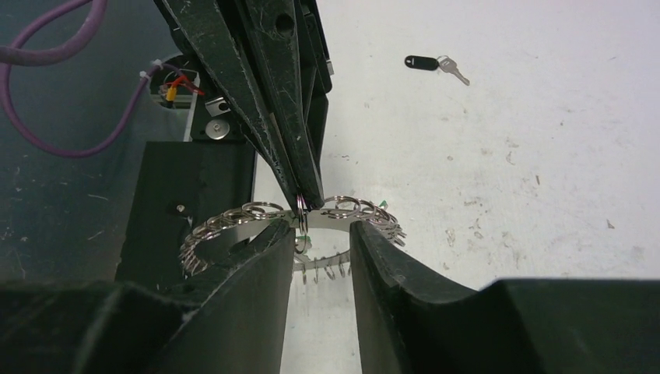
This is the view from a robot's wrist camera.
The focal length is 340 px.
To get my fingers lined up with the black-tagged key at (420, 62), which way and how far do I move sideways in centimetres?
Centering the tool tip on the black-tagged key at (420, 62) calls for a sideways translation of 13.6 cm right.
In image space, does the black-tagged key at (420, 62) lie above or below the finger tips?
In the image, the black-tagged key at (420, 62) is above the finger tips.
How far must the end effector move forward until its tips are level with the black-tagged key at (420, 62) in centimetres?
The approach depth from the fingertips to the black-tagged key at (420, 62) is about 35.9 cm.
